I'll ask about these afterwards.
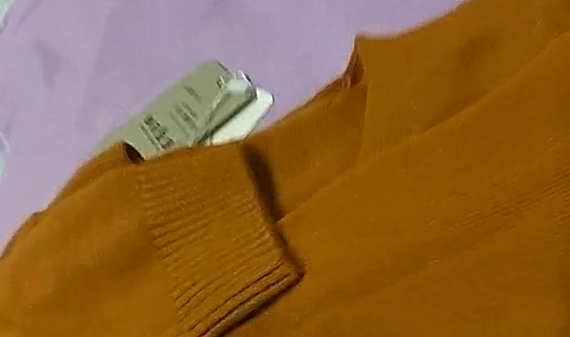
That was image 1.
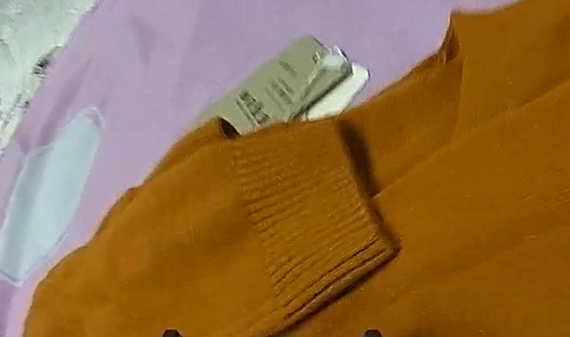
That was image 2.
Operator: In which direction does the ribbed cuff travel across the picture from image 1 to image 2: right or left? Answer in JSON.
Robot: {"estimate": "right"}
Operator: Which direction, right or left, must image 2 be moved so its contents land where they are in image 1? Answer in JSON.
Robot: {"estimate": "left"}
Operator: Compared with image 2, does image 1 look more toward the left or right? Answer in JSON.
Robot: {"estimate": "right"}
